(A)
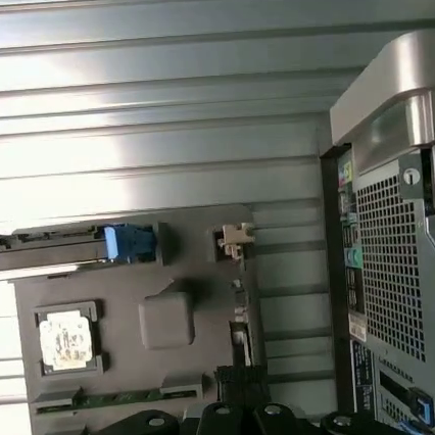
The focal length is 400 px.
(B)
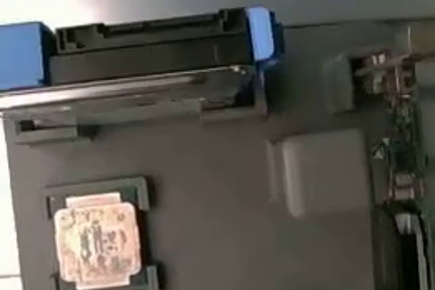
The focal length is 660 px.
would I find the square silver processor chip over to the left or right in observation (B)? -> Left.
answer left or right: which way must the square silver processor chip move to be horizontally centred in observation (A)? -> Right.
